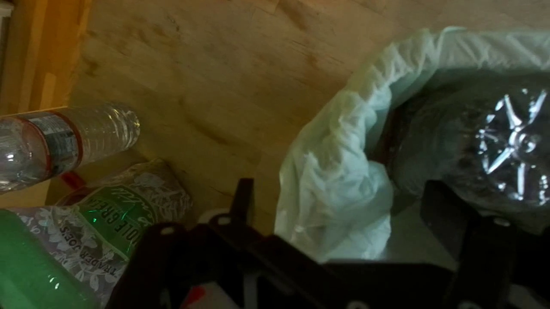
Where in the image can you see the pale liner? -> 331,128
